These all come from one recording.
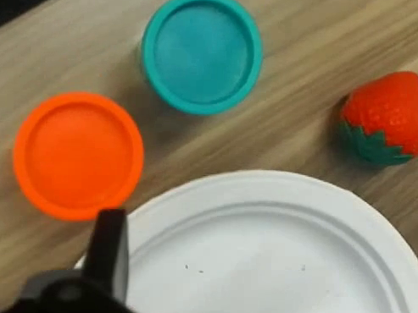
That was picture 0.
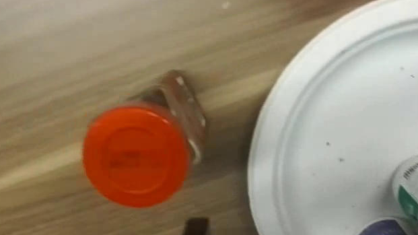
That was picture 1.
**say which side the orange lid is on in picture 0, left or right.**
left

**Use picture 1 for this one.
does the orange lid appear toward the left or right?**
left

